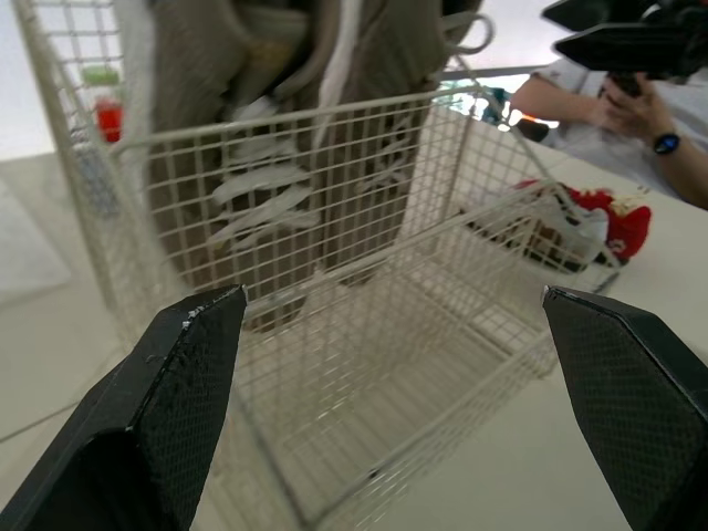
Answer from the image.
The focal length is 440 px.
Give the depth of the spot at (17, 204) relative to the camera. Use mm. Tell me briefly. Seen from the camera, the spot at (17, 204) lies at a depth of 447 mm.
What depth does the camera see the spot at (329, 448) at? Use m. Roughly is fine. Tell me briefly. The estimated depth of the spot at (329, 448) from the camera is 0.27 m.
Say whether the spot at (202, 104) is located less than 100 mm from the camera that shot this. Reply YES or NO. NO
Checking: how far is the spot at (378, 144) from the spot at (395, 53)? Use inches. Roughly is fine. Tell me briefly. The distance from the spot at (378, 144) to the spot at (395, 53) is 2 in.
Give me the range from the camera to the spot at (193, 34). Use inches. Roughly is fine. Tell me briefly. The range from the camera to the spot at (193, 34) is 7 in.
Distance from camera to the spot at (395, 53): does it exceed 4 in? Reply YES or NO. YES
